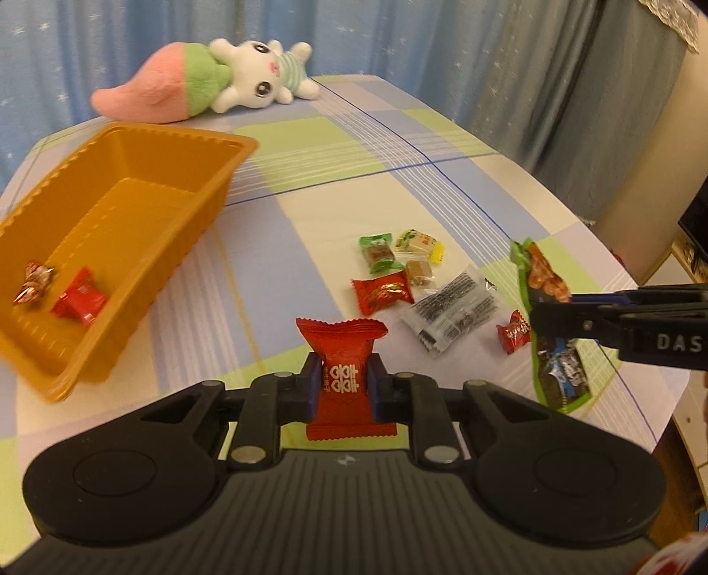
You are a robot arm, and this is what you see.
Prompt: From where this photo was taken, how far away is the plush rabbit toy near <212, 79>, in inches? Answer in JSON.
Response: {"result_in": 15}

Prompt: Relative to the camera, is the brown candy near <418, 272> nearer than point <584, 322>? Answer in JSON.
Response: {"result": false}

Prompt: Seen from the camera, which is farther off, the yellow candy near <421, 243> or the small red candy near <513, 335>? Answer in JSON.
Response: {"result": "yellow candy"}

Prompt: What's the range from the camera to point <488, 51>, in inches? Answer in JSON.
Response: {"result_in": 33}

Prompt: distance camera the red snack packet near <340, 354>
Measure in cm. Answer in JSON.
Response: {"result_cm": 15}

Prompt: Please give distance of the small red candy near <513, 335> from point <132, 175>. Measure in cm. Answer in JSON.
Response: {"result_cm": 43}

